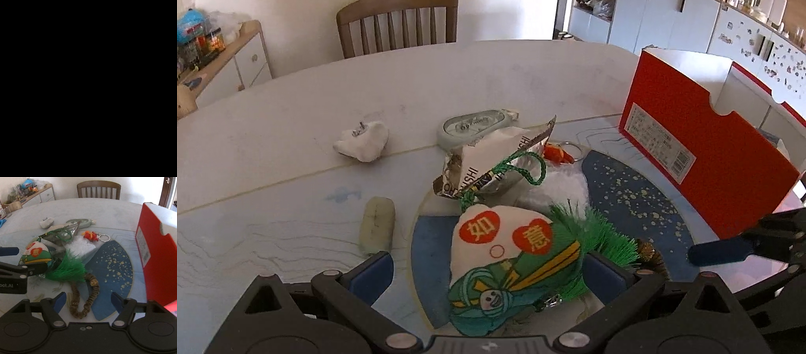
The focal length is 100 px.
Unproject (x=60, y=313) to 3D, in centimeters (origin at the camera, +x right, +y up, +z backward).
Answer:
(-5.0, -8.2, -16.0)

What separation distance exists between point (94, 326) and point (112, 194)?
45.49 inches

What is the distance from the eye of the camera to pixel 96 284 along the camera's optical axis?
0.582 feet

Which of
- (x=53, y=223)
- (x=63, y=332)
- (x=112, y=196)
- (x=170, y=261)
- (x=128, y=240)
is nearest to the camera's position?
(x=63, y=332)

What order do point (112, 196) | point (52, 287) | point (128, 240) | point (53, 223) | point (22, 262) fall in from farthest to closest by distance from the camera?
point (112, 196)
point (53, 223)
point (128, 240)
point (52, 287)
point (22, 262)

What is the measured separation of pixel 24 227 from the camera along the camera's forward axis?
0.34 meters

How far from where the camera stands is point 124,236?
0.849 feet

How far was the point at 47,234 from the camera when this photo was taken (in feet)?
0.64

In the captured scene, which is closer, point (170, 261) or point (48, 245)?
point (170, 261)

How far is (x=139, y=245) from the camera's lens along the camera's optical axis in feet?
0.71

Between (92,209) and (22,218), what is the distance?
0.36 metres

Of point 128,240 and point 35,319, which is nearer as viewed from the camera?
point 35,319

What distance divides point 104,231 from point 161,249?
180 mm

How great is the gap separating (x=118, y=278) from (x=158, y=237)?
0.11m

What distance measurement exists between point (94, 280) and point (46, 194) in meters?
1.09

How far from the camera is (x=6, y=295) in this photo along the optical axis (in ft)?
0.59

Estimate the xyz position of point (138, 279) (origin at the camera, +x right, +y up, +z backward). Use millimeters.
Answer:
(99, -27, -185)

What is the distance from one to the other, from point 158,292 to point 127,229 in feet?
0.71

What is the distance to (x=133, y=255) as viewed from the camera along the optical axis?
219 mm

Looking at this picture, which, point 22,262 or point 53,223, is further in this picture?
point 53,223

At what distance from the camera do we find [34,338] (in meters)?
0.04

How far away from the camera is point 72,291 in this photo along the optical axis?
177 millimetres

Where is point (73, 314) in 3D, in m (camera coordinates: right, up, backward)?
(-0.025, -0.081, -0.154)
